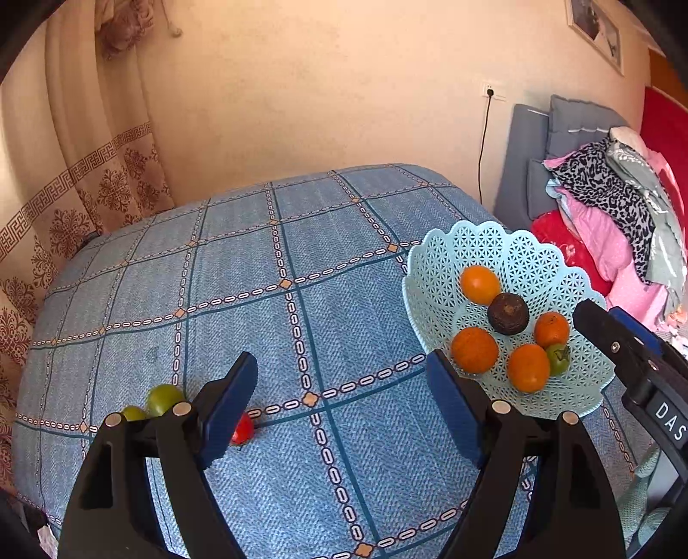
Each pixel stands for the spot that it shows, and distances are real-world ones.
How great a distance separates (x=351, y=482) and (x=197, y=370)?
162 millimetres

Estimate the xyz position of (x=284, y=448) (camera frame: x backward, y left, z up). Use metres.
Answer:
(-0.165, 0.042, -0.121)

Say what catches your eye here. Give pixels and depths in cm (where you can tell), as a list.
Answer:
- pale blue lattice basket (529, 254): 23.9 cm
- blue checked table (267, 326): 24.2 cm
- red tomato (242, 429)
- curtain (64, 171)

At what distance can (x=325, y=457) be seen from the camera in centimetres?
16.0

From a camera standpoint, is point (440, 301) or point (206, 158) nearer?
point (440, 301)

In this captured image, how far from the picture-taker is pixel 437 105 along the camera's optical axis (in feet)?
3.039

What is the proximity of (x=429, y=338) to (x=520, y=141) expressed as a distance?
144.9 centimetres

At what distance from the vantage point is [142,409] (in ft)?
0.570

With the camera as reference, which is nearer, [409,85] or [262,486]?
[262,486]

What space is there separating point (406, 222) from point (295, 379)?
23.2cm

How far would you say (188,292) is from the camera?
272mm

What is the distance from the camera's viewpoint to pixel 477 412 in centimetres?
6.8

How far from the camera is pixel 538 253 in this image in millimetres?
232

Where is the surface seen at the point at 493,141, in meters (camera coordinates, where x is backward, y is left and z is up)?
(-1.081, -0.807, 0.756)

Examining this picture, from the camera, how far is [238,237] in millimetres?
342

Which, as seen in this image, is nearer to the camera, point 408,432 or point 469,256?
point 408,432

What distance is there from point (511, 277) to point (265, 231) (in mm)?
312

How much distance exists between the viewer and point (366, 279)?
27.2 centimetres
